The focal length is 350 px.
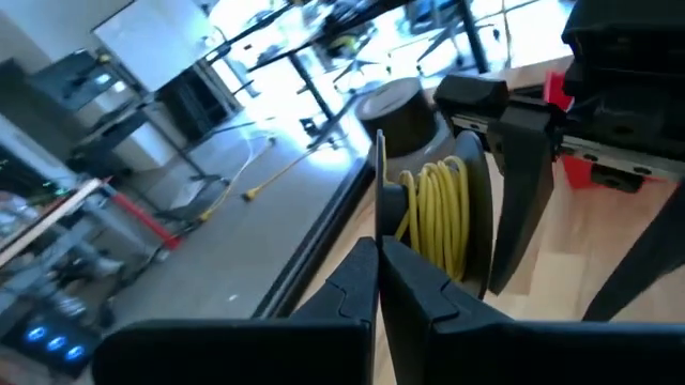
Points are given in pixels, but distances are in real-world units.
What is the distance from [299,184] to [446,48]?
4.973 feet

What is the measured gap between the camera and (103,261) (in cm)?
306.1

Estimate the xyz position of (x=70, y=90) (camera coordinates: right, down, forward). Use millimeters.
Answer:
(-2147, -824, 2667)

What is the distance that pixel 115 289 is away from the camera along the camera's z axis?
9.261 feet

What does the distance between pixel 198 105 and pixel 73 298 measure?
2429 millimetres

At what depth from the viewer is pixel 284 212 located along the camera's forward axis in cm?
244.0

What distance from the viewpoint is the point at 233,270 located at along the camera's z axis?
220.3cm

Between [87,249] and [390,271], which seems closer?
[390,271]

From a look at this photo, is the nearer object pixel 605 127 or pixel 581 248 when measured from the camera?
pixel 605 127

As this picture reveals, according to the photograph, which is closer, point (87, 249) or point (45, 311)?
point (45, 311)

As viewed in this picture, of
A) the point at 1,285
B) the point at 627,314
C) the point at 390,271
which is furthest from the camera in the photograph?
the point at 1,285

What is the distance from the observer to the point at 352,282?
7.2cm

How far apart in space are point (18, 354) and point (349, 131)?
8.640 feet

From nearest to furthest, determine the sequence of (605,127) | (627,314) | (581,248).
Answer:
(605,127), (627,314), (581,248)

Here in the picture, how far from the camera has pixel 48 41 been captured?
3.538 metres

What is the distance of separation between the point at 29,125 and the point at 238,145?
196.4 cm

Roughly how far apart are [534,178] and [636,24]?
6.6 centimetres

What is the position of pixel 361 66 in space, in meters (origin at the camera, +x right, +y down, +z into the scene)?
(0.151, -1.246, 3.331)

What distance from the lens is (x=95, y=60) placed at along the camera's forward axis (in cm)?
279.2

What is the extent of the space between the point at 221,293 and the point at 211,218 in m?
1.096

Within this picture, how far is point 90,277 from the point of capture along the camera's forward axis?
3.096 metres

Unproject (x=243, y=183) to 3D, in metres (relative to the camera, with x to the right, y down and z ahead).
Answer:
(-0.961, -0.118, 3.258)

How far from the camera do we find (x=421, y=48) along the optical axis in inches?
109.94
